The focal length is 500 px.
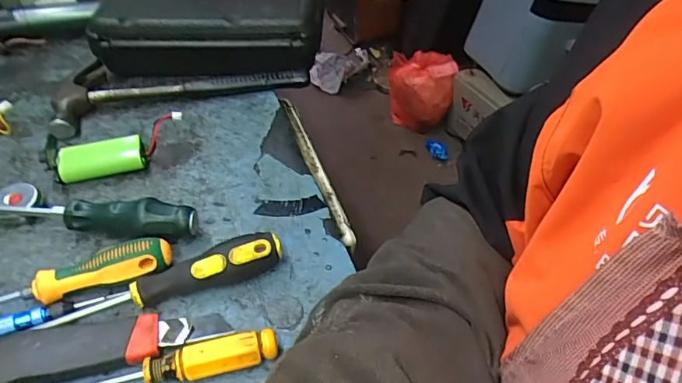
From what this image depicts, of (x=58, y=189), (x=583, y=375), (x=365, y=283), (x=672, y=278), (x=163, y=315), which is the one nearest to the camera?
(x=672, y=278)

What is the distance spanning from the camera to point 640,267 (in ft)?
0.545

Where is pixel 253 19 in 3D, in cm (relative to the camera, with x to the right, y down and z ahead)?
(-8.9, -17.4, 50.7)

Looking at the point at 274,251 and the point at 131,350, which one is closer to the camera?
the point at 131,350

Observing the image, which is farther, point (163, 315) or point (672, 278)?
point (163, 315)

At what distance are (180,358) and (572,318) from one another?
220mm

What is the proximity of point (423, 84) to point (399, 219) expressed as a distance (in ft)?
1.634

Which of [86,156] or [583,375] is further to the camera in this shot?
[86,156]

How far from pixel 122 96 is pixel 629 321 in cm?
47.8

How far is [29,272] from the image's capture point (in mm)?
363

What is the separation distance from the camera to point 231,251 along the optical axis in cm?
34.0

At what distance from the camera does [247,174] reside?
1.427ft

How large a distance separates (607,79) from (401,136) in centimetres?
155.0

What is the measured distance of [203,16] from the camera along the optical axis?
20.18 inches

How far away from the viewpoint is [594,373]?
0.571 ft

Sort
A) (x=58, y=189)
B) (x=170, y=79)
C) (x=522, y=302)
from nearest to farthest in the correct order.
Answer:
(x=522, y=302) → (x=58, y=189) → (x=170, y=79)

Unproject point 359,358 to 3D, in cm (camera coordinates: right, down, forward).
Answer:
(0.8, 7.0, 21.0)

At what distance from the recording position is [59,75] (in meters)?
0.554

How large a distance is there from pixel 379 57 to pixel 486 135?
192.9 centimetres

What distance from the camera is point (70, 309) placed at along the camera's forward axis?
33.3 centimetres

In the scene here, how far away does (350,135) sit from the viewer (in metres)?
1.684

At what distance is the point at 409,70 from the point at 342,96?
32.4 cm

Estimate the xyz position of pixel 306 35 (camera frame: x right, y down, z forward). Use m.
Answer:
(-0.035, -0.157, 0.504)
